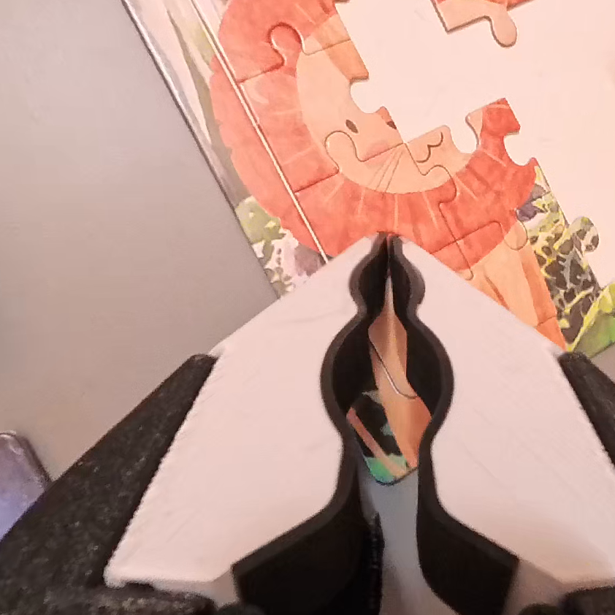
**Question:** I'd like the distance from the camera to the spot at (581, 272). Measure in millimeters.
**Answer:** 161 mm.

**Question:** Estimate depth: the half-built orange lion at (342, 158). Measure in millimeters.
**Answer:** 157 mm.

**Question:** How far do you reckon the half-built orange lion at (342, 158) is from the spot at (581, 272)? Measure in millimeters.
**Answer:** 76 mm.

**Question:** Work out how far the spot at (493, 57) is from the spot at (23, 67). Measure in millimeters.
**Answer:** 122 mm.

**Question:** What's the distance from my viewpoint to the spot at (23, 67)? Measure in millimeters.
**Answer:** 152 mm.

